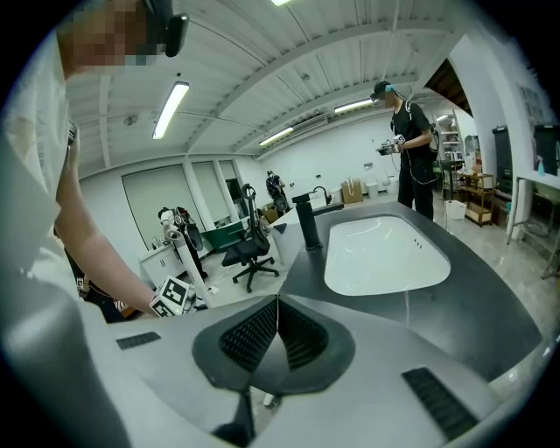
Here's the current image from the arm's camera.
Guess how far the spot at pixel (396, 232) is from the lens. Answer: Around 37 cm.
How far does the spot at pixel (314, 172) sit from the spot at pixel (180, 290)? Answer: Around 481 cm.
Determine whether the spot at pixel (366, 144) is positioned at a distance of less than 200 cm from the camera. Yes or no? Answer: No.
Does the spot at pixel (314, 172) fall at a range of less than 200 cm from the camera? Yes or no? Answer: No.
Depth check: is the spot at pixel (180, 290) in front of the spot at pixel (290, 218) from the camera's point of view? Yes or no? Answer: Yes.
Determine whether the spot at pixel (284, 291) or the spot at pixel (342, 246) is closer to the camera. Answer: The spot at pixel (284, 291).
